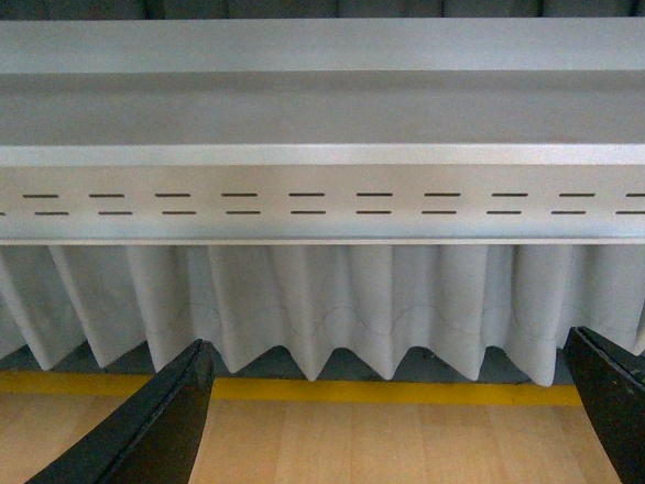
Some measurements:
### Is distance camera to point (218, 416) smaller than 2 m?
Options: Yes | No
Yes

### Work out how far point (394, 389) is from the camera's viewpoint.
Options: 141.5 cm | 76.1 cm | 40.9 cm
76.1 cm

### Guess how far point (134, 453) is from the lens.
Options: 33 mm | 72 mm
72 mm

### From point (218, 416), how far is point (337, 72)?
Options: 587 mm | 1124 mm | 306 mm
587 mm

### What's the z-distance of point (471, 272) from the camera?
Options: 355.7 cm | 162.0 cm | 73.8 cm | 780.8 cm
73.8 cm

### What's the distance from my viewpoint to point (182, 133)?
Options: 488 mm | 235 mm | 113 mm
488 mm

